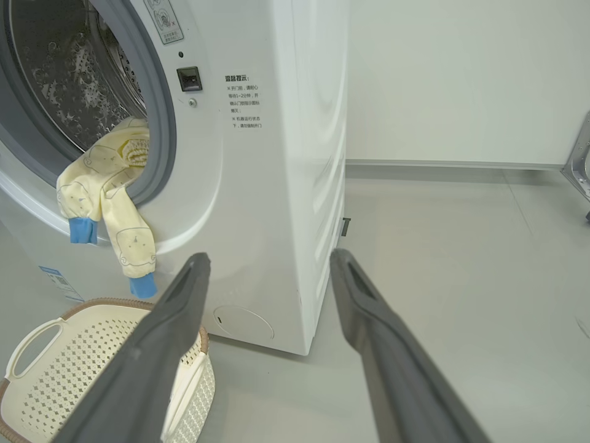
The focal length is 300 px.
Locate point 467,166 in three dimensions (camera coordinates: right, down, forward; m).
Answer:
(0.514, -0.164, 0.947)

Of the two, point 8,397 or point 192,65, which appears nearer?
point 192,65

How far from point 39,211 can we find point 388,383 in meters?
0.622

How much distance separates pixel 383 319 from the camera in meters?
0.080

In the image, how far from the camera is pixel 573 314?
23.26 inches

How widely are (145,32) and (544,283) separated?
814 mm

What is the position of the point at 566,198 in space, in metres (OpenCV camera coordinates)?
(0.751, -0.064, 0.879)

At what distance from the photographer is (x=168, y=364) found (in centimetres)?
7.1

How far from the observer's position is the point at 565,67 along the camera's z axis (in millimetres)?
747

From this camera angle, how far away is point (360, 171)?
1.103m

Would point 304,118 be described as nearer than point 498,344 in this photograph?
Yes

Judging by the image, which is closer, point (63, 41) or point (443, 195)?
point (63, 41)

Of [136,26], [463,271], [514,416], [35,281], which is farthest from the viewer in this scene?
[35,281]

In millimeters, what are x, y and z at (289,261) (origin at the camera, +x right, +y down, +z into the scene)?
(-8, 50, 385)

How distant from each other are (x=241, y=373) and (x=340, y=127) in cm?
49.0

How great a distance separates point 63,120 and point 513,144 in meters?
1.075

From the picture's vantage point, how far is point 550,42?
28.42 inches

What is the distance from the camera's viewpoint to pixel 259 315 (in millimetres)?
484

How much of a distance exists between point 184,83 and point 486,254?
735 millimetres

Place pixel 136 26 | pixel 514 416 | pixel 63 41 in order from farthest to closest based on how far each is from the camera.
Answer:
pixel 63 41
pixel 514 416
pixel 136 26

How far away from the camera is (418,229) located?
0.826 m

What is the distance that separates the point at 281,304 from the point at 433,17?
2.467 ft

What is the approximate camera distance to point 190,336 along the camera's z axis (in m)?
0.085
